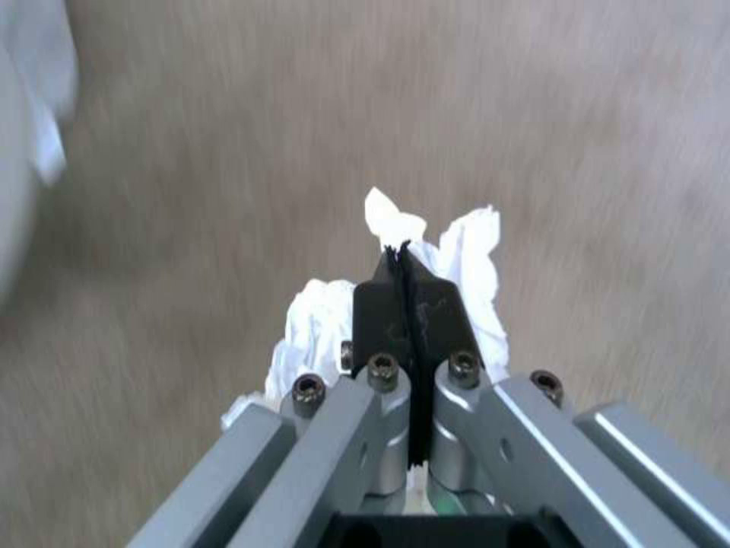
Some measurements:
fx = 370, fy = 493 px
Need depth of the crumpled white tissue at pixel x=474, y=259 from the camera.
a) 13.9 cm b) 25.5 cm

a)

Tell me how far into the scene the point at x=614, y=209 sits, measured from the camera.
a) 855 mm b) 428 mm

b)

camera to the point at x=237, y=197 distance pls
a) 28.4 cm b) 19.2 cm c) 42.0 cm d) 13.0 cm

c)

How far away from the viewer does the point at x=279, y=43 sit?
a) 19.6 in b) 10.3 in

a)

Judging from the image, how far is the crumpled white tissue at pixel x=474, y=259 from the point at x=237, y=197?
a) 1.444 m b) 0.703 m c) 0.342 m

c)

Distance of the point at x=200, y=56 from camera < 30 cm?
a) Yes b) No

b)

